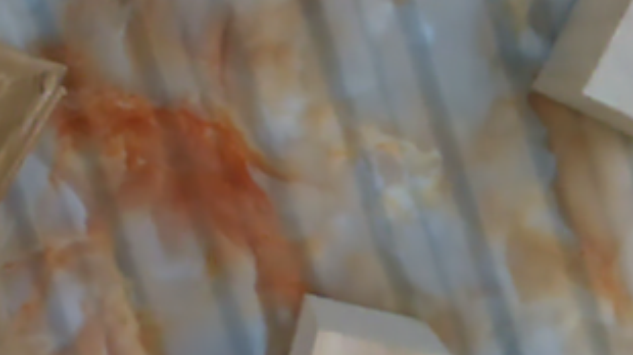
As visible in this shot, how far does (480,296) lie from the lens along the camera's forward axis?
444 mm

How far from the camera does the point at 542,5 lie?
43.0 centimetres

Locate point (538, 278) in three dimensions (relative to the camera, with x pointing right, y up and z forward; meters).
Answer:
(0.101, -0.046, 0.446)

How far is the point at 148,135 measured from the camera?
0.418 meters

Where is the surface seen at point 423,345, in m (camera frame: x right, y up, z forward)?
(0.044, -0.069, 0.392)

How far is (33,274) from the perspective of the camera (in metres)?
0.420

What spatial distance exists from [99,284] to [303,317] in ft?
0.315

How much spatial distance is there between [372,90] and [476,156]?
0.185 feet

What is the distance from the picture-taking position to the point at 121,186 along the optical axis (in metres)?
0.419

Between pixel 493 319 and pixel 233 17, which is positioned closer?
pixel 233 17

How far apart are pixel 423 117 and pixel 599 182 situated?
86 millimetres

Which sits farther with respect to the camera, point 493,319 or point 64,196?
point 493,319

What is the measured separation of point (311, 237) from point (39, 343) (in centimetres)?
13.7

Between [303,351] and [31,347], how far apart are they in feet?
0.425

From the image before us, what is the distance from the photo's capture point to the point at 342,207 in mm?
432

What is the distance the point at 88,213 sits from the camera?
419mm

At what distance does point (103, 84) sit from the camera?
1.354ft

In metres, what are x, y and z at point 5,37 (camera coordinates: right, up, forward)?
(-0.141, 0.064, 0.405)

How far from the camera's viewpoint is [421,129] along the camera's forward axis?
0.432m

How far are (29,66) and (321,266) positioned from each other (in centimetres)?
16.2
